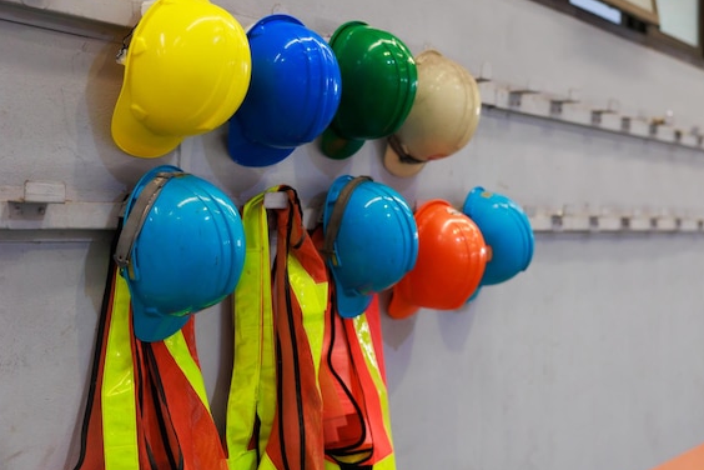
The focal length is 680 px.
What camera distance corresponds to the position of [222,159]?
115 centimetres

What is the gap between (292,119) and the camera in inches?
40.3

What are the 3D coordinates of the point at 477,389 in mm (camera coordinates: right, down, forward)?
(304, 373, 1645)

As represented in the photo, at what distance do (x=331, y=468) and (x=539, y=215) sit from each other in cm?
89

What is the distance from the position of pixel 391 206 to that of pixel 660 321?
59.1 inches

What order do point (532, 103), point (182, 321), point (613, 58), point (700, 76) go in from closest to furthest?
point (182, 321) → point (532, 103) → point (613, 58) → point (700, 76)

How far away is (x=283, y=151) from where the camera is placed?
1.16m

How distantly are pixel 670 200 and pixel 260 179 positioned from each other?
1.71 meters

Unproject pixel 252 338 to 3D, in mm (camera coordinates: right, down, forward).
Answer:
(-166, 173, 1148)

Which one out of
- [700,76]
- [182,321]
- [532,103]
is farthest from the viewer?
[700,76]

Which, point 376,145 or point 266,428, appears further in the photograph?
point 376,145

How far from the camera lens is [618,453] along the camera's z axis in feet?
6.83

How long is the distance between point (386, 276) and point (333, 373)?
0.65ft

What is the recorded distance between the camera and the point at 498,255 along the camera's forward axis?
1.46m

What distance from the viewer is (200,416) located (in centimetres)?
105

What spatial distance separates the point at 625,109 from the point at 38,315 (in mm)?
1785

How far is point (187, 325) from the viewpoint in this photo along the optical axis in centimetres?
108

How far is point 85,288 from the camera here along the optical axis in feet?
3.32

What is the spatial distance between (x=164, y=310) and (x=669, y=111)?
194 centimetres

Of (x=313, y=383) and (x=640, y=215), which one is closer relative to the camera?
(x=313, y=383)

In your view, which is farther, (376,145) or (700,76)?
(700,76)

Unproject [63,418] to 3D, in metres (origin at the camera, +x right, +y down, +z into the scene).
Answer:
(-0.42, 0.26, 1.00)

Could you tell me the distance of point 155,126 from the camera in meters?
0.95
